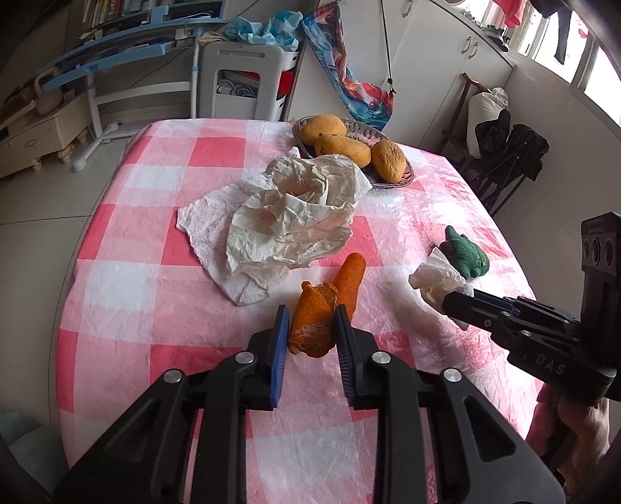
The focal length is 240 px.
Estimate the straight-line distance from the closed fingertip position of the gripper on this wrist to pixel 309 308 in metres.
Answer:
0.008

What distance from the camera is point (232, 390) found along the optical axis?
0.061 metres

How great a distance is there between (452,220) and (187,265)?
0.287 metres

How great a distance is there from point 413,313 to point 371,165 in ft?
0.574

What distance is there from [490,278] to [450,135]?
4.023 ft

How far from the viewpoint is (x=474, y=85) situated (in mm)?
814

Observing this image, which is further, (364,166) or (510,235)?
(510,235)

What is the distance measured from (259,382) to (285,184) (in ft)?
0.437

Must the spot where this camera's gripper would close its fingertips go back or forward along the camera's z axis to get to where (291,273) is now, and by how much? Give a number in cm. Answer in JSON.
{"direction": "forward", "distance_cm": 3.0}

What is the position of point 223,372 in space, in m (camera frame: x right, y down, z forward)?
(-0.028, 0.040, 0.069)

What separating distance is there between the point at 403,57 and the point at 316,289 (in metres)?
1.187

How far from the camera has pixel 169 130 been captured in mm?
221

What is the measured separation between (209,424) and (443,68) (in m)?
1.410

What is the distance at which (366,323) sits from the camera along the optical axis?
0.153 meters

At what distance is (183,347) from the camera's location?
0.373ft

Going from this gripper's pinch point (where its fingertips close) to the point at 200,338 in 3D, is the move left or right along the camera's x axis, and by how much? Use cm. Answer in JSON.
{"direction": "left", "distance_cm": 6.1}

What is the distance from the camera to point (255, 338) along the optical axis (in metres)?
0.096

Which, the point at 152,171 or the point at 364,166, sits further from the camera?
the point at 364,166

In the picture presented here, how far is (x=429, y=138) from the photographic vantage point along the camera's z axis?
3.812 ft

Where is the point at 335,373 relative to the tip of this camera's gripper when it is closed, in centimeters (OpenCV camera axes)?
(1.6, 3.7, -0.2)

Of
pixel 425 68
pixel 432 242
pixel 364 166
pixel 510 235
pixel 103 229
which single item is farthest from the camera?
pixel 510 235

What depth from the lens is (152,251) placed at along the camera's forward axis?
0.141 m

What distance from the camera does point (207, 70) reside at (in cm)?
71.2

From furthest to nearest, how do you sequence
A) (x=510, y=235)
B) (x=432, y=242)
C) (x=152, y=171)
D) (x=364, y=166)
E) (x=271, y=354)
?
(x=510, y=235), (x=364, y=166), (x=432, y=242), (x=152, y=171), (x=271, y=354)

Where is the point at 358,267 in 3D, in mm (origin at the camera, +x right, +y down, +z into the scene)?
(34, 10, 160)

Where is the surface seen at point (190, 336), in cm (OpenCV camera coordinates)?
(-6.7, 4.8, 11.9)

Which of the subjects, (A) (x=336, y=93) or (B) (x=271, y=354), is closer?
(B) (x=271, y=354)
